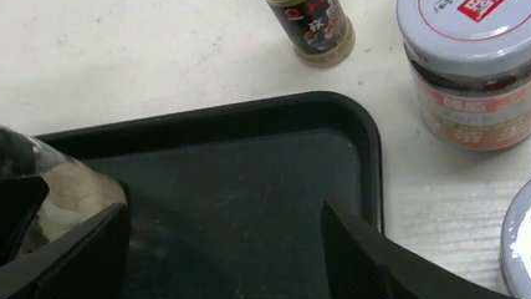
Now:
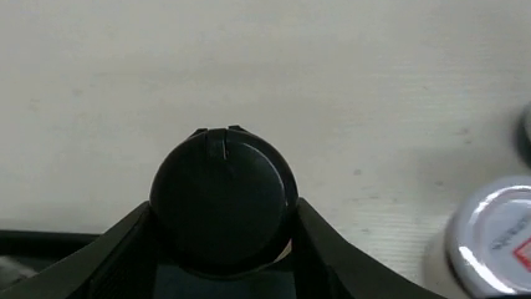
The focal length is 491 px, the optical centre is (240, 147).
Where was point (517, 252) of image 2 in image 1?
[464, 6]
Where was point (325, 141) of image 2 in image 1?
hidden
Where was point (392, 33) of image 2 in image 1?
out of view
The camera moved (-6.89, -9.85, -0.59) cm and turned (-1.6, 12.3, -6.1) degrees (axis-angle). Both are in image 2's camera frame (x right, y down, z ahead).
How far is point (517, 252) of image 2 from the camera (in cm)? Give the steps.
Same point in image 1: (464, 6)
Lens distortion: small
With the camera's turn undone = (464, 6) rotated by (1.6, -12.3, 6.1) degrees = (361, 20)
Parallax in y = 20 - 252 = -232 px
Pixels from centre = 20 - 147 = -127 px
Depth = (focal length · move down - pixels from centre · move ahead) / parallax = (491 · (-9.85) - (-127) · (-0.59)) / (-232) = (-4836.35 - 74.93) / (-232) = -4911.28 / (-232) = 21.2 cm
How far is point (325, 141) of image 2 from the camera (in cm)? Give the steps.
Same point in image 1: hidden, so can't triangulate
Depth by eye ≈ 34.8 cm
